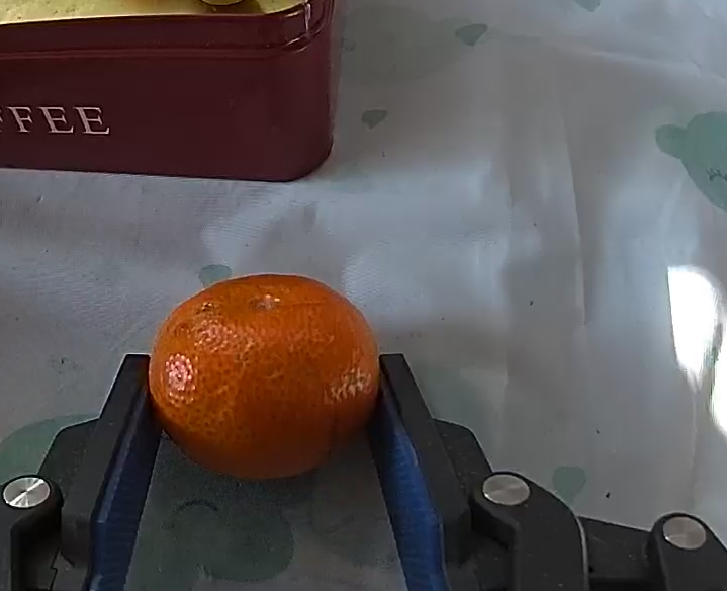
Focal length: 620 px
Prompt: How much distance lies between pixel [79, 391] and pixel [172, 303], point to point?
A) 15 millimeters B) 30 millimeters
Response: B

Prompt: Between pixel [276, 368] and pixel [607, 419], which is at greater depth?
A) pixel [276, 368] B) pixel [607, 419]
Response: B

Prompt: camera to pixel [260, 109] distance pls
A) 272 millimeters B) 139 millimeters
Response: B

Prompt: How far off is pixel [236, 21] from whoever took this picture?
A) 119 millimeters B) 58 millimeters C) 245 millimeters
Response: A

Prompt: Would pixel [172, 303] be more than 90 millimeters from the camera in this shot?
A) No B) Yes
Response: B

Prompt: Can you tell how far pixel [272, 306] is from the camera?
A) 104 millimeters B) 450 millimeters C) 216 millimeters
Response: A

